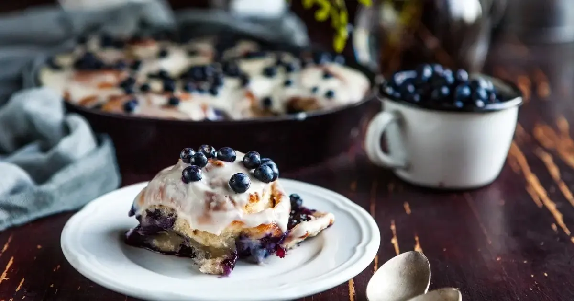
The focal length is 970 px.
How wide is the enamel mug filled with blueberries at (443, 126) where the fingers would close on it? It's about 11.0 centimeters across.
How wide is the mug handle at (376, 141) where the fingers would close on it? It's about 2.8 centimeters across.
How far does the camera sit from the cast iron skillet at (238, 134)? Somewhere near 71.1 centimeters.
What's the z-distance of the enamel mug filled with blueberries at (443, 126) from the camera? Its depth is about 69.8 centimeters.
